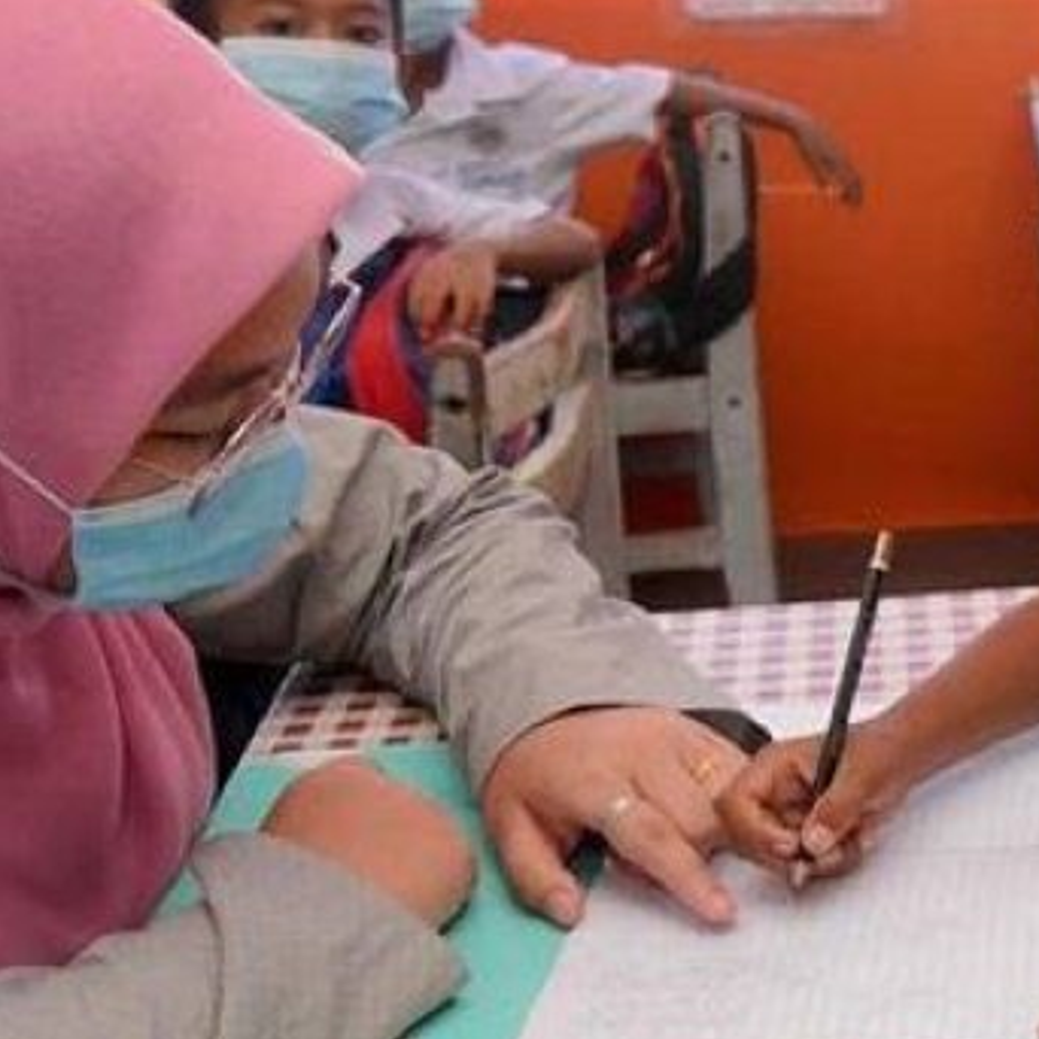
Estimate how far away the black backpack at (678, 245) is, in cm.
305.3
